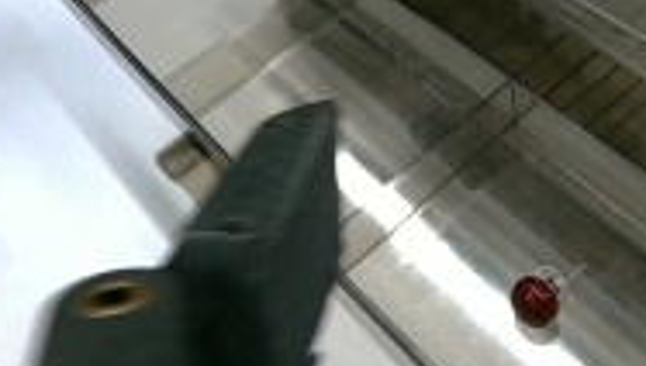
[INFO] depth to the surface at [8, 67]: 37 cm
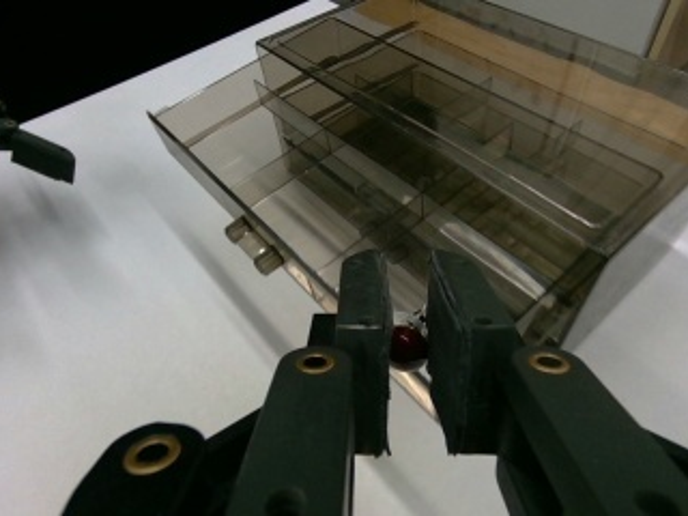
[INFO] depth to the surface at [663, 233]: 21 cm
